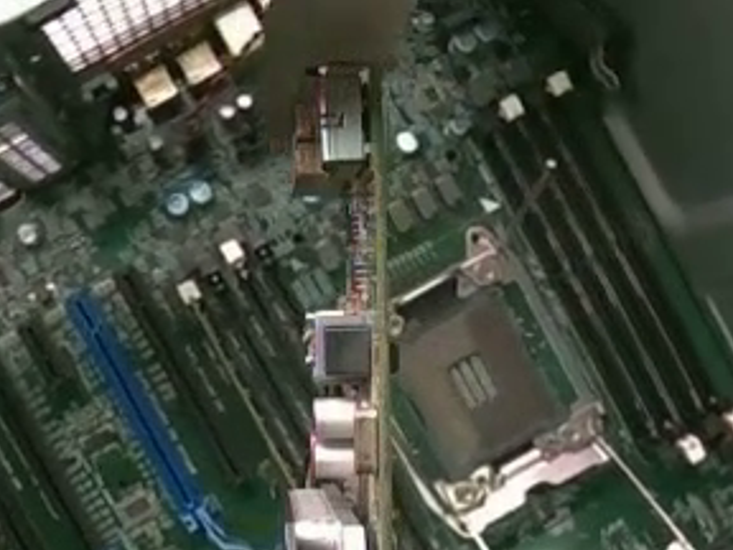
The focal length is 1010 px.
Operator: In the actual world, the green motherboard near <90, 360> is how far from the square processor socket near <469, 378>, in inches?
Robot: 5.7 in.
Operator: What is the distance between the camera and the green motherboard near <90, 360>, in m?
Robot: 0.377 m.
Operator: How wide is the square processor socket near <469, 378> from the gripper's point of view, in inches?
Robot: 1.9 in.
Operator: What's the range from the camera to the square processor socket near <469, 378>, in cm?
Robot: 38.2 cm.
